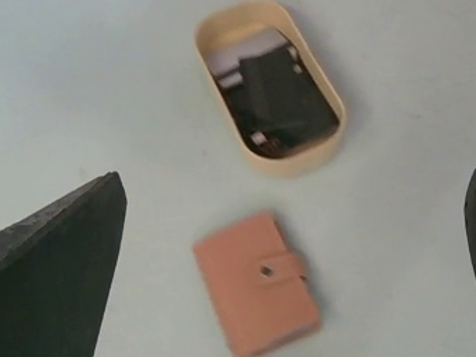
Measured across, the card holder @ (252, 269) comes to 0.081 meters.
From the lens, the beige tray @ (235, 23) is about 0.638 meters away.
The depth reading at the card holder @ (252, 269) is 0.500 meters.
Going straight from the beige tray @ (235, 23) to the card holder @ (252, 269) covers 0.265 meters.
